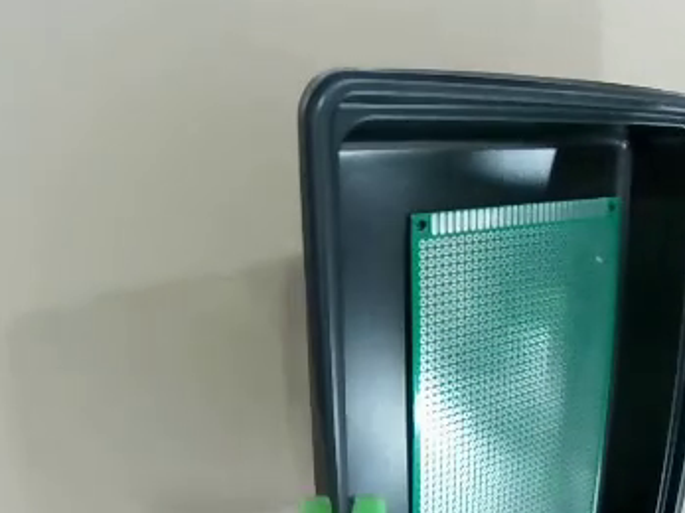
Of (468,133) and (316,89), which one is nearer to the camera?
(316,89)

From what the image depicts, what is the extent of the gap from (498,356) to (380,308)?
0.136ft

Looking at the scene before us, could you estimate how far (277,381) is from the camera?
239 millimetres

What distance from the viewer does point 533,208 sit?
180 millimetres

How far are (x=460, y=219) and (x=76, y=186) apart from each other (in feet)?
0.365

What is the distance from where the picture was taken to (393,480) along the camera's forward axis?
0.173 metres

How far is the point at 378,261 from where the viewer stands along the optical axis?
0.520 ft

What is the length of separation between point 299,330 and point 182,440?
5.5cm

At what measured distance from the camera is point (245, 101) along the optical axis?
21.3 cm

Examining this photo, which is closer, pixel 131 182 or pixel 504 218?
pixel 504 218

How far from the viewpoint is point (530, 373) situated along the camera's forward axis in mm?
189

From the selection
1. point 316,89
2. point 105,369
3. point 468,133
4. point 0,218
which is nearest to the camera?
point 316,89

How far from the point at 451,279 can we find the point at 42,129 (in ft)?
0.400

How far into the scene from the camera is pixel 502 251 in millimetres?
177

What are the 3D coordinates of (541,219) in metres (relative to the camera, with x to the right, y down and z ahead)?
(0.052, -0.010, 0.182)

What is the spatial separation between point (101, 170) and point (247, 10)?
0.065 metres

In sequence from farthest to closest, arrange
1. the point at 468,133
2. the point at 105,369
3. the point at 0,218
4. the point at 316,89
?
the point at 105,369, the point at 0,218, the point at 468,133, the point at 316,89

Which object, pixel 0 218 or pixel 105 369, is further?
pixel 105 369

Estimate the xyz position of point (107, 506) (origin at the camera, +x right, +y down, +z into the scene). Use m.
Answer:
(-0.081, 0.084, 0.224)

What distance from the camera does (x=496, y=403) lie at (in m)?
0.185

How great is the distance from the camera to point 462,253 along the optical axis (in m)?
0.171

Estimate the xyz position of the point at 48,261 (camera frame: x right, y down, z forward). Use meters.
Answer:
(-0.087, 0.000, 0.200)

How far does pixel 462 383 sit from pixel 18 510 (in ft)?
0.501
